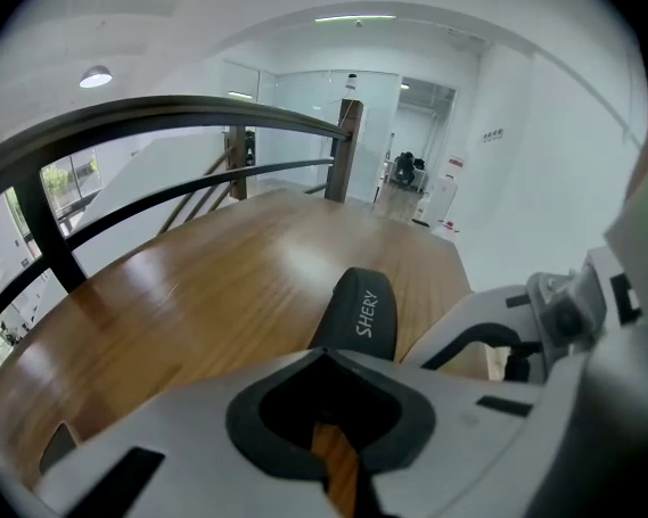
How far away does point (251,150) sit from the point where this was shot?
about 11.4 feet
Point (421,155): how much farther than point (190,348)?
about 14.0 feet
Compare point (280,190) with point (319,261): which one is closer to the camera?
point (319,261)
depth of point (172,165)
about 4.2 feet
